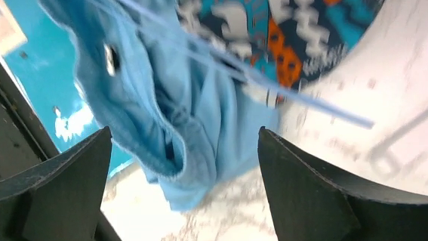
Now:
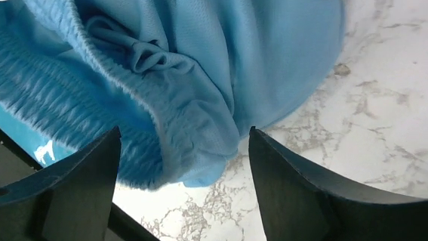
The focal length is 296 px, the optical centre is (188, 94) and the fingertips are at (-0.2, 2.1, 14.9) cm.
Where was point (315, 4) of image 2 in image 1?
[265, 111]
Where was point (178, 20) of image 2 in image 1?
[200, 102]
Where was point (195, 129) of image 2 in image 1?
[195, 162]
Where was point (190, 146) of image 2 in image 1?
[192, 170]
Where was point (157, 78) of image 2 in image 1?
[181, 129]
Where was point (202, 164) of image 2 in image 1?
[194, 187]
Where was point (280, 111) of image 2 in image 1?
[241, 166]
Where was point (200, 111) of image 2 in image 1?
[199, 153]
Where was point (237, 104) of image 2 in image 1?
[218, 155]
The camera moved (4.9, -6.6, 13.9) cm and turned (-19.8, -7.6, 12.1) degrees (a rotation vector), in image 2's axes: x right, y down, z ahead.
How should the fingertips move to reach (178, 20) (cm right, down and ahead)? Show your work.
Match in image 1: (200, 102)
Lens distortion: small
With the camera's turn undone = (200, 102) rotated by (19.8, 7.6, -12.1) degrees = (232, -11)
Parallax in x = 232 - 178 = 54 px
Pixels from centre = 232 - 188 = 44 px
Depth = (focal length * move right - pixels from centre * move ahead) / parallax = (296 * 4.9 - 44 * 13.9) / 54 = (1450.4 - 611.6) / 54 = 838.8 / 54 = 15.5 cm
Right of the camera = (x - centre x) * depth / focal length = (178 - 188) * 15.5 / 296 = -0.5 cm
Down from the camera = (y - centre y) * depth / focal length = (20 - 94) * 15.5 / 296 = -3.9 cm
Offset = (right, down, depth) - fingertips = (-0.5, -3.9, 15.5) - (-0.2, 2.1, 14.9) = (-0.3, -6.0, 0.6) cm
Would closing now pinch that exact spot? no
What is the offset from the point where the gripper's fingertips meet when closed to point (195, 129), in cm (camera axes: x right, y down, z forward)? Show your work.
Match in image 1: (195, 162)
Lens distortion: small
With the camera's turn undone = (195, 162) rotated by (19.8, 7.6, -12.1) degrees = (238, 52)
Parallax in y = 52 - 129 = -77 px
Pixels from centre = 52 - 94 = -42 px
Depth = (focal length * move down - pixels from centre * move ahead) / parallax = (296 * (-6.6) - (-42) * 13.9) / (-77) = (-1953.6 - (-583.8)) / (-77) = -1369.8 / (-77) = 17.8 cm
Right of the camera = (x - centre x) * depth / focal length = (195 - 188) * 17.8 / 296 = 0.4 cm
Down from the camera = (y - centre y) * depth / focal length = (129 - 94) * 17.8 / 296 = 2.1 cm
Offset = (right, down, depth) - fingertips = (0.4, 2.1, 17.8) - (-0.2, 2.1, 14.9) = (0.6, 0.0, 2.9) cm
Would closing now pinch that exact spot? no
